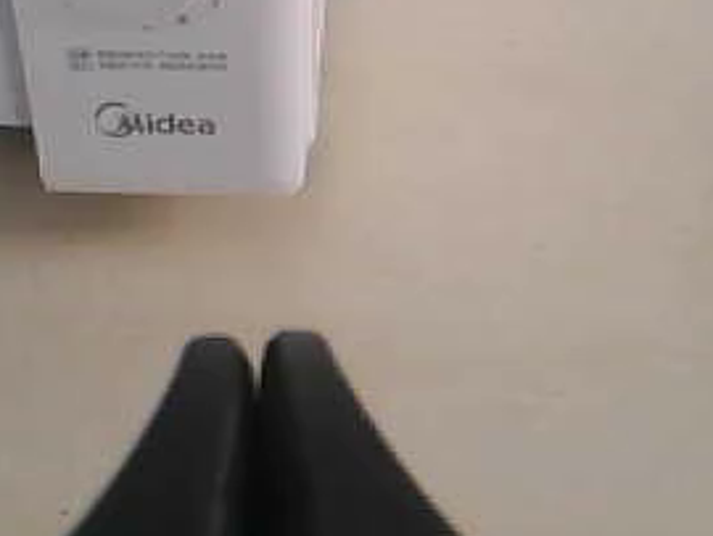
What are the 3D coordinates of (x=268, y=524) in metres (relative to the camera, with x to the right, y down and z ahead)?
(-0.007, 0.018, 0.099)

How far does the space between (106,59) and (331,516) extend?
0.949 ft

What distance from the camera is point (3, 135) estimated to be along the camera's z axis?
0.444m

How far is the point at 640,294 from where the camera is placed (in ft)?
1.274

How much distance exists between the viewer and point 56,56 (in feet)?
1.180

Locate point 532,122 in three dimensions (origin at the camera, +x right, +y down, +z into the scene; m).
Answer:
(0.060, -0.050, 0.450)

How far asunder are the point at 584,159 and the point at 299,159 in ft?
0.337

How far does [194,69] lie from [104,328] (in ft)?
0.260

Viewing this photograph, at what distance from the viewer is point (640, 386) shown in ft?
1.188

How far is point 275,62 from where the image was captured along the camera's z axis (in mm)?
360

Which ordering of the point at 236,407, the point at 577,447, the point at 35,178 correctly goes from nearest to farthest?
the point at 236,407 → the point at 577,447 → the point at 35,178

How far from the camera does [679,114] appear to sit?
1.483ft

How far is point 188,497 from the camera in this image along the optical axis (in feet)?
0.292

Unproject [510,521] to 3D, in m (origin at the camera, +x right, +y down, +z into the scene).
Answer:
(0.037, 0.060, 0.330)

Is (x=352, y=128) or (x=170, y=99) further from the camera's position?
(x=352, y=128)

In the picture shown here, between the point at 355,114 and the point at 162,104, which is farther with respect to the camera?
the point at 355,114

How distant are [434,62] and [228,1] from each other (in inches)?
5.83

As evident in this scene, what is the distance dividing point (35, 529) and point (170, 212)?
4.76 inches

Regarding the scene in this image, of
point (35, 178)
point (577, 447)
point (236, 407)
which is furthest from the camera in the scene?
point (35, 178)

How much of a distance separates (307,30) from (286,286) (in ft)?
0.251

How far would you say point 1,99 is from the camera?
0.408 metres

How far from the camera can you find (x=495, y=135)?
44.4 cm
